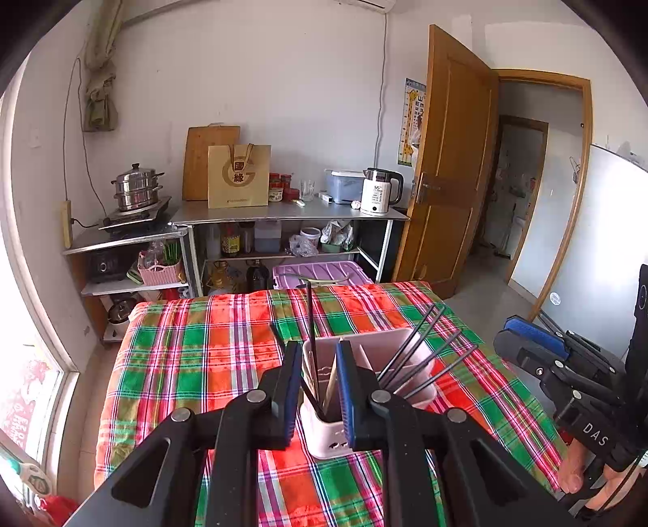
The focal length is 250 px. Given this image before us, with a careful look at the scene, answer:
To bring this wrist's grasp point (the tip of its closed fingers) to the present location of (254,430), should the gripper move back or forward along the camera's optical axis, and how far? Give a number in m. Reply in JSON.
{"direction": "back", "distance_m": 0.064}

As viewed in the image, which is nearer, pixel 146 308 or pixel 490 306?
pixel 146 308

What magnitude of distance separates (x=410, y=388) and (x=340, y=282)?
1.113m

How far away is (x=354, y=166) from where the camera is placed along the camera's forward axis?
149.8 centimetres

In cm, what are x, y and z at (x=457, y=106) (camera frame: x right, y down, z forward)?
(79.7, -104.0, 101.8)

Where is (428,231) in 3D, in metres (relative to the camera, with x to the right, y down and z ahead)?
(0.664, -0.326, 1.420)

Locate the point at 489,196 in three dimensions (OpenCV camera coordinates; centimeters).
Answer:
(227.5, -119.0, 265.9)

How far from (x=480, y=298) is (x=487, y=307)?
0.134 metres

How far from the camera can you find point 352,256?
1663 mm

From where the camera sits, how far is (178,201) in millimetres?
1256

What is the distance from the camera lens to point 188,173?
1.161 metres

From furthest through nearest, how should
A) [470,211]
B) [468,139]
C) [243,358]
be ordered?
[470,211] > [468,139] > [243,358]

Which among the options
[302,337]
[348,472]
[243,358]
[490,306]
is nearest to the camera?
[348,472]

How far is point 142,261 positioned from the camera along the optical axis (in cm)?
97.5

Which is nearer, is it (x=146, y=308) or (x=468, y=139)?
(x=146, y=308)

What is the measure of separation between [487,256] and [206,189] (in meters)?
3.622

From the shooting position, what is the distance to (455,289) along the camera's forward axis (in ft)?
6.448

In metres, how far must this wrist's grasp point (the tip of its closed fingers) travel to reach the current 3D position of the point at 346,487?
0.246

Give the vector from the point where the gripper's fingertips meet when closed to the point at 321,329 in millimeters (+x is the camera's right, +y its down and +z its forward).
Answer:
(2, 56, 361)

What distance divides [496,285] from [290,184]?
2.443 m

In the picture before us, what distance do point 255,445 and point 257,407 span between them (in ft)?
0.045

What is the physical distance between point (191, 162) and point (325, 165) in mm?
812

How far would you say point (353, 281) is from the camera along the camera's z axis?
4.613 feet

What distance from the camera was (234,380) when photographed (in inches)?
14.27

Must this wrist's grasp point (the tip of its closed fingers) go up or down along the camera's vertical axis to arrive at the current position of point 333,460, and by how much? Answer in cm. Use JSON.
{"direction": "down", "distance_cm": 19.8}

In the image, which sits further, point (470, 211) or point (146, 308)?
point (470, 211)

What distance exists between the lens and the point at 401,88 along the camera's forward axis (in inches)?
49.65
